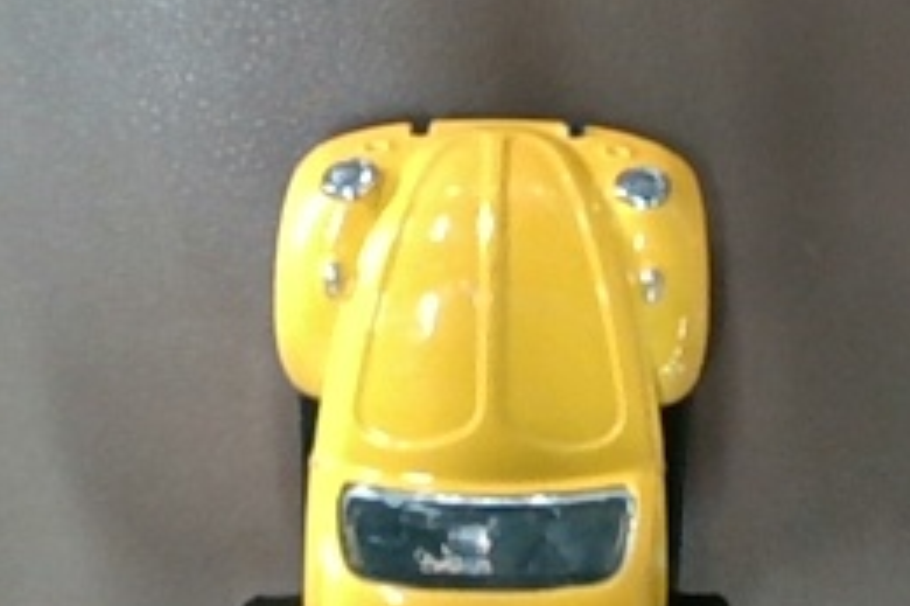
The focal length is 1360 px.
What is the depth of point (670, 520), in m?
0.166
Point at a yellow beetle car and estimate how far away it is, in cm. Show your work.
Position in the image: (491, 281)
Edges: (306, 546), (666, 546)
Size in the image = 666 - 306 = 360 px
Physical size: about 3.7 cm
Distance from the camera = focal length * physical size / size in the image = 1360 * 3.7 / 360 = 14.0 cm
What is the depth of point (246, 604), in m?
0.158
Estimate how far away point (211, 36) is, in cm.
14.7
